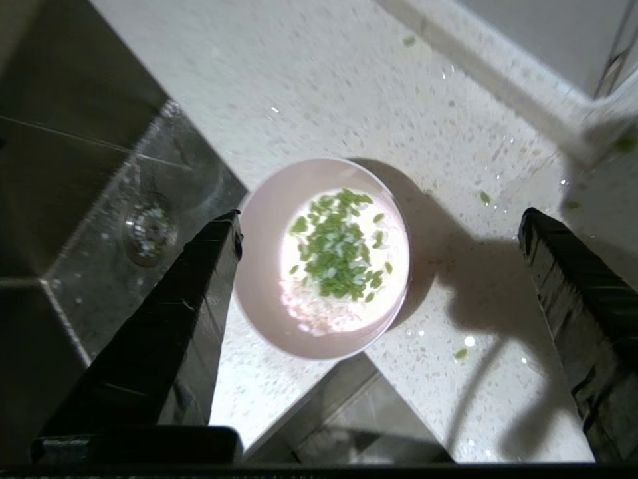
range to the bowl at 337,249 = 0.30 meters
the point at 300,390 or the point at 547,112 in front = the point at 547,112
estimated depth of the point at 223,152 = 0.34 meters
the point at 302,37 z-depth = 0.32 meters
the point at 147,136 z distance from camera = 0.65 meters
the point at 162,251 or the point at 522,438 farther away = the point at 162,251
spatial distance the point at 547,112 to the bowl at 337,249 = 0.15 meters
